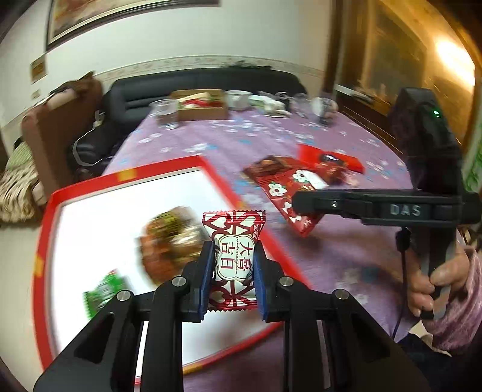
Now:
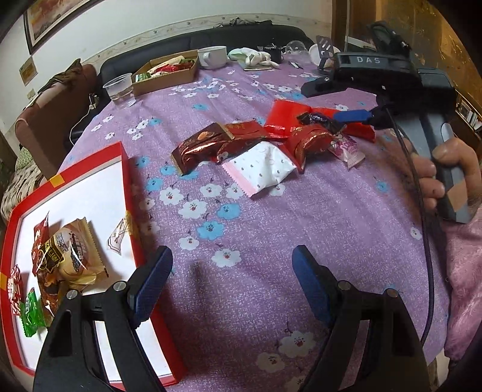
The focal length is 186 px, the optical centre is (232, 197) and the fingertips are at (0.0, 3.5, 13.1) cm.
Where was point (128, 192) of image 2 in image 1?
[224, 192]
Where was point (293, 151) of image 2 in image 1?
[322, 177]
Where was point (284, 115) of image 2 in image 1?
[309, 156]
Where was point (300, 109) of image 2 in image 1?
[318, 152]
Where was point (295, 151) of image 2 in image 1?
[324, 177]
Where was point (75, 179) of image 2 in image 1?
[148, 178]
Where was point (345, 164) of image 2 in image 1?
[349, 186]
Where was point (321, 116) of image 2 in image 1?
[333, 157]
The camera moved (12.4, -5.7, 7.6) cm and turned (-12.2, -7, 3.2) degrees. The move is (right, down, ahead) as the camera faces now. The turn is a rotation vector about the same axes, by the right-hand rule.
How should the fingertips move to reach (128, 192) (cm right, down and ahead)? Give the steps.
Same point in image 1: (224, 192)
Lens distortion: too large to triangulate
Depth by eye ≈ 17.2 cm
Right of the camera ≈ -10.7 cm
Down from the camera ≈ -0.6 cm
Offset = (right, down, depth) − fingertips = (-10.7, -0.6, 17.2) − (0.0, 3.5, 13.1) = (-10.7, -4.1, 4.1) cm
Between the fingers? no
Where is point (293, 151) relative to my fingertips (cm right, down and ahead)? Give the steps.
Same point in image 1: (322, 177)
Lens distortion: too large to triangulate
Depth by eye ≈ 18.9 cm
Right of the camera ≈ 6.6 cm
Down from the camera ≈ -5.0 cm
Offset = (right, down, depth) − fingertips = (6.6, -5.0, 18.9) − (0.0, 3.5, 13.1) = (6.6, -8.5, 5.8) cm
Between the fingers? no
